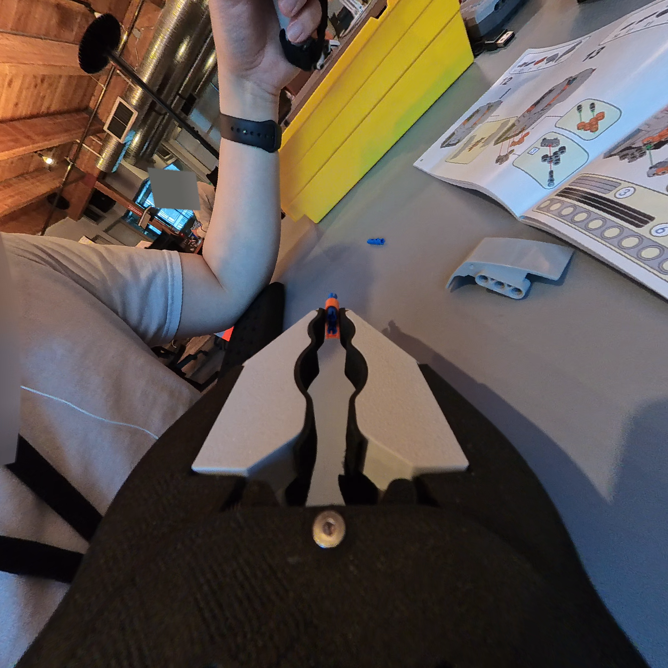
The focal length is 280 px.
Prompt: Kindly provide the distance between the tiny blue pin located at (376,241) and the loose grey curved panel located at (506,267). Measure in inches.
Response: About 5.7 inches.

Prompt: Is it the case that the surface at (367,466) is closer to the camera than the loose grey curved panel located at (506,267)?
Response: Yes.

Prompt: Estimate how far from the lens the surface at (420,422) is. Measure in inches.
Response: About 2.9 inches.

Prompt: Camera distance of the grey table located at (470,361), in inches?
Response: About 5.5 inches.

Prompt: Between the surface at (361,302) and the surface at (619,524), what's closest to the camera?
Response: The surface at (619,524).

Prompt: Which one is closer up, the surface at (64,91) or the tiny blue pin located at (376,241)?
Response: The tiny blue pin located at (376,241).

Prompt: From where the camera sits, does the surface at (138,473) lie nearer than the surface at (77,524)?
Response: Yes.

